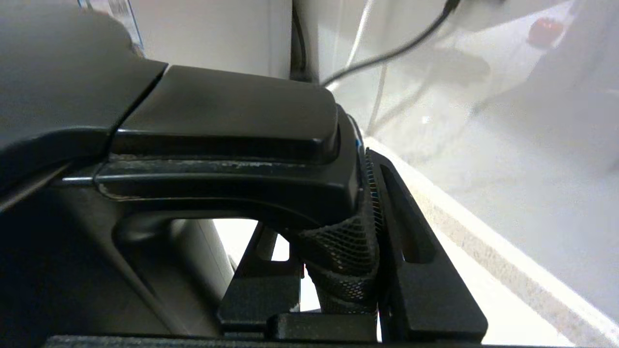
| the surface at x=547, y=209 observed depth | 0.32 metres |
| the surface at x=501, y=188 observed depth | 0.35 metres |
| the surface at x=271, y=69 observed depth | 0.49 metres |
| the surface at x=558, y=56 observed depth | 0.26 metres |
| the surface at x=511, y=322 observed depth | 0.35 metres |
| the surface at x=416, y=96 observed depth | 0.40 metres |
